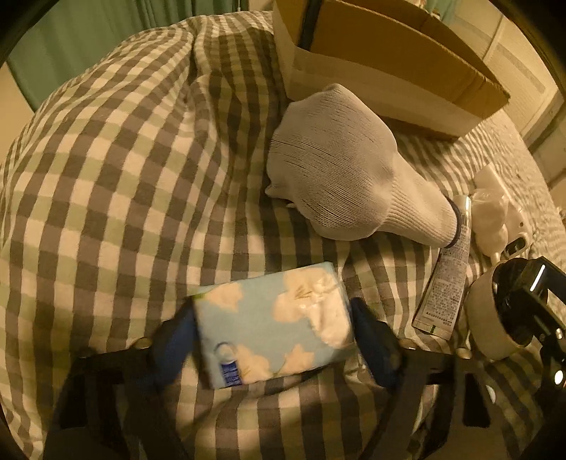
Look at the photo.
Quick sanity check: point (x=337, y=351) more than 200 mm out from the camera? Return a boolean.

false

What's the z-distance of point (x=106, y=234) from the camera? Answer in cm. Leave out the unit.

7.3

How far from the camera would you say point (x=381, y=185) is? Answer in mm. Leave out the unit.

89

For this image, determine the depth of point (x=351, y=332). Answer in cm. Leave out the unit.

8.9

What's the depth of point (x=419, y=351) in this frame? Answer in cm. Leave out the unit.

6.0

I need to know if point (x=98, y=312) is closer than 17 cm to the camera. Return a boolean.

true

